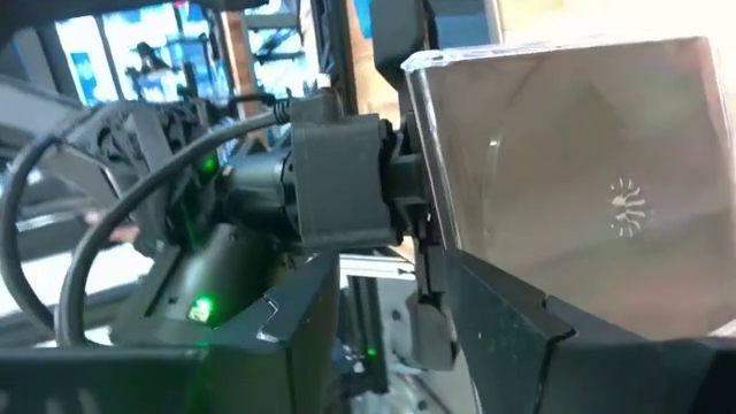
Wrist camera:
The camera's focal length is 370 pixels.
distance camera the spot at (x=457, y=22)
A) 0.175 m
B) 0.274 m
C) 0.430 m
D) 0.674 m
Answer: B
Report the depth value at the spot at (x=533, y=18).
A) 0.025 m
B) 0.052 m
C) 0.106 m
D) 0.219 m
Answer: D
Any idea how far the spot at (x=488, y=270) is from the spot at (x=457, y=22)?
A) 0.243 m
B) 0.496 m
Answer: A
